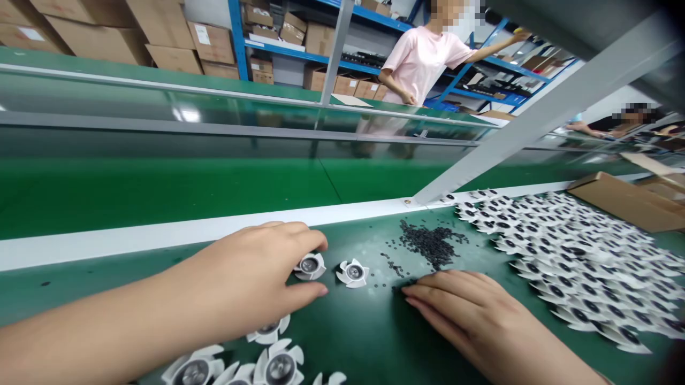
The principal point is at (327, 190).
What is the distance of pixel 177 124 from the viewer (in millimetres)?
668

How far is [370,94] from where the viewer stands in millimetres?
2126

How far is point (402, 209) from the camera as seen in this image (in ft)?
0.987

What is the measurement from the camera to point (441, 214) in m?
0.316

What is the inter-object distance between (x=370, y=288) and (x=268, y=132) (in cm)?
72.7

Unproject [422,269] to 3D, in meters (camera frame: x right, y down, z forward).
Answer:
(0.126, 0.139, 0.221)

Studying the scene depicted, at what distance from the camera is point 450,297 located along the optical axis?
0.493 feet

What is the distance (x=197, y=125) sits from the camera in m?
0.675

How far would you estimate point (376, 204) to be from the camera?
30.1 centimetres

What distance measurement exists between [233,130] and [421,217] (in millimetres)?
783

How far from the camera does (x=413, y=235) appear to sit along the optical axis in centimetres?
26.3

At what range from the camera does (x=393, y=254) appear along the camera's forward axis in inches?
9.05

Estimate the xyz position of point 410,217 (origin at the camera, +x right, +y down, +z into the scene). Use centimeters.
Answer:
(14.6, 6.3, 29.2)

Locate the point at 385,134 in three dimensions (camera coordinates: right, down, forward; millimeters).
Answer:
(480, -631, 1400)
